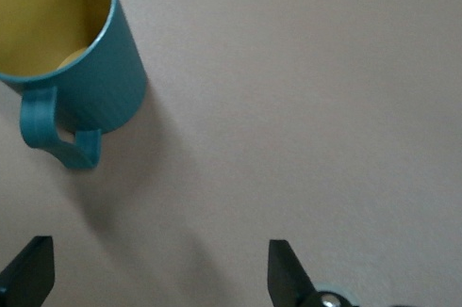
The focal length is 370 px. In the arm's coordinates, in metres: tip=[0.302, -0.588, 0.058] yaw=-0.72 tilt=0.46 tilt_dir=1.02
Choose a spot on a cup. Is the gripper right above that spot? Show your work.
Cup: at (46, 29)
Spot straight below the gripper: (178, 259)
Offset right in the picture: about -0.083 m
Offset up in the picture: about 0.146 m
Picture right, in the arm's axes = (cos(yaw), sin(yaw)) = (cos(-0.72), sin(-0.72)) = (0.752, -0.659)
Picture up, in the arm's axes = (-sin(yaw), cos(yaw)) = (0.659, 0.752)
Move = offset right * picture right + offset up * picture up = -0.083 * (0.752, -0.659) + 0.146 * (0.659, 0.752) = (0.034, 0.164) m
New position = tip + move = (0.302, -0.588) + (0.034, 0.164) = (0.336, -0.424) m
Length of the move = sqrt(0.034^2 + 0.164^2) = 0.167 m
Lined up (within 0.02 m)? 0.167 >= 0.02, so no
